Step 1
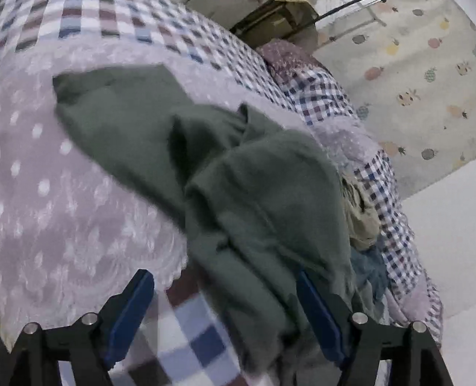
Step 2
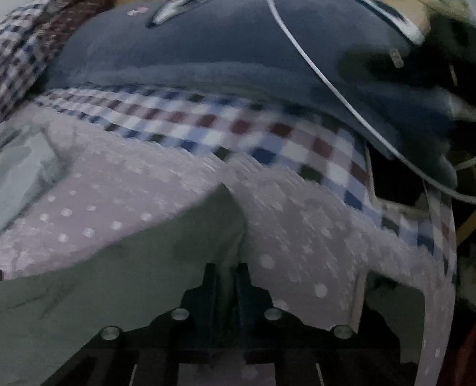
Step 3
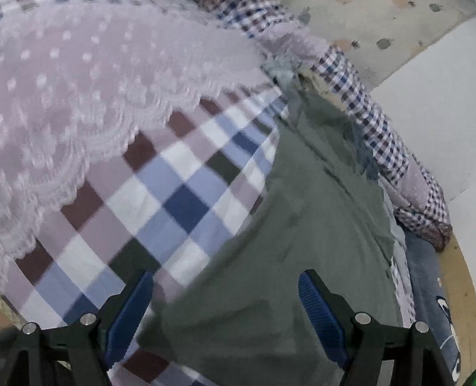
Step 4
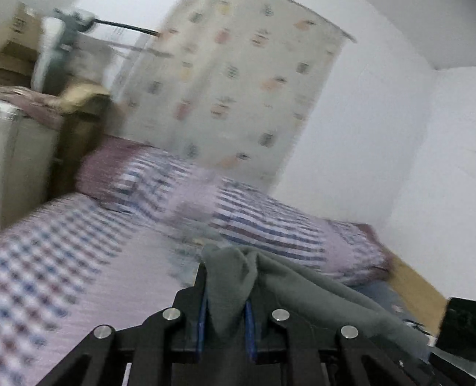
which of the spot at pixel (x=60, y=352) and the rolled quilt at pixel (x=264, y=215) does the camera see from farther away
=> the rolled quilt at pixel (x=264, y=215)
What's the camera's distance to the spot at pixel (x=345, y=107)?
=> 1424 mm
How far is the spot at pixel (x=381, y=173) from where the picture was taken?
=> 1572 mm
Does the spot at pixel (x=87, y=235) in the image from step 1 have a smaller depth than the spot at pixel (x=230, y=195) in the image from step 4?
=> yep
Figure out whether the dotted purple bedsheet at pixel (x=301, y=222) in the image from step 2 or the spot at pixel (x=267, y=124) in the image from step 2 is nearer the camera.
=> the dotted purple bedsheet at pixel (x=301, y=222) in the image from step 2
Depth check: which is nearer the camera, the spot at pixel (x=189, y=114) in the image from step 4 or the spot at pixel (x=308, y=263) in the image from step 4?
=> the spot at pixel (x=308, y=263) in the image from step 4
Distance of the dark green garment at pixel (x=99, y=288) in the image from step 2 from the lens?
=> 125 mm
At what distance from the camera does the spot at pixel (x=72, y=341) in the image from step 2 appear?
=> 96 mm
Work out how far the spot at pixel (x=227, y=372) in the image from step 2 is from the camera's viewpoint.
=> 93 mm
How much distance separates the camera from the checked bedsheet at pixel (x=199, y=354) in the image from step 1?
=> 121 mm
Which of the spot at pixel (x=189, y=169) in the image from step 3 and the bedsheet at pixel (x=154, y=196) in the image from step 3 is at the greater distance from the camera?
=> the spot at pixel (x=189, y=169) in the image from step 3
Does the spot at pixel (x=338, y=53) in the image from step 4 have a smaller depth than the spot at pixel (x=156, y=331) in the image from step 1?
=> nope
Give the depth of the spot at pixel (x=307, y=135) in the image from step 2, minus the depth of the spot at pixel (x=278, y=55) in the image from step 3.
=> -458 mm
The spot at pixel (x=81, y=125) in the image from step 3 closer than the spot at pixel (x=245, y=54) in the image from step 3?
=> yep
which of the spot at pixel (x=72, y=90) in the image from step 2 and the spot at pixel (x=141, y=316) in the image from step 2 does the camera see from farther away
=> the spot at pixel (x=72, y=90) in the image from step 2
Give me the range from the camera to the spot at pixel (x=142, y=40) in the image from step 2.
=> 297 mm
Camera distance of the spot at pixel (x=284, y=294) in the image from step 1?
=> 138 mm
